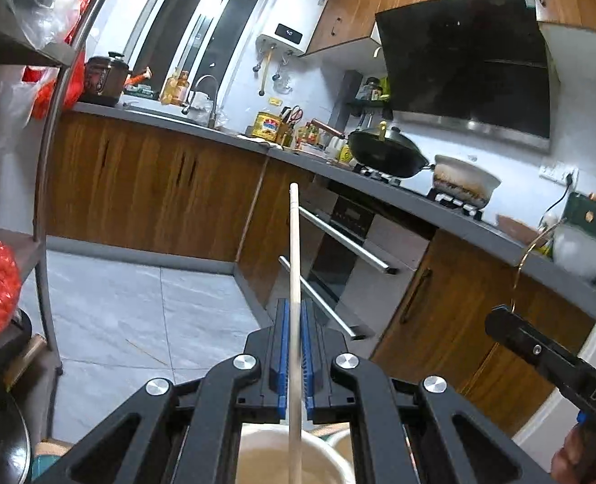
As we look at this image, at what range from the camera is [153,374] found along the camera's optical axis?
30.58 inches

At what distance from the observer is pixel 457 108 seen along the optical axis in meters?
0.99

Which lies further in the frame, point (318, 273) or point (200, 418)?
point (318, 273)

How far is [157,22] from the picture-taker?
4.261 ft

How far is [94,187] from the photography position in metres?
1.07

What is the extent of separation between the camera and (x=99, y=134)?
0.98m

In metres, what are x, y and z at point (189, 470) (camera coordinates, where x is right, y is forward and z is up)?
(-0.022, 0.040, -0.048)

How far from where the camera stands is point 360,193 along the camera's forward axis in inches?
32.46

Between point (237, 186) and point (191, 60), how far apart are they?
42.26 inches

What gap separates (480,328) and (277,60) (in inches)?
77.69

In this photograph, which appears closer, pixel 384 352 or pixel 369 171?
pixel 384 352

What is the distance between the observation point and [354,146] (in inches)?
42.87

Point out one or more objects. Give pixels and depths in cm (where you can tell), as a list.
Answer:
- pale wooden chopstick (294, 261)
- kitchen floor (124, 302): 103.6 cm
- white perforated holder (328, 483)

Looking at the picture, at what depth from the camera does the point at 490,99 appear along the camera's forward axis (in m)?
0.82

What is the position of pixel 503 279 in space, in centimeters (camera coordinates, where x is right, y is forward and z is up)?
(40.1, 43.3, -7.3)

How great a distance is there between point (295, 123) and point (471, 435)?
1884 mm

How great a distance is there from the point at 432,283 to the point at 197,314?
3.285ft
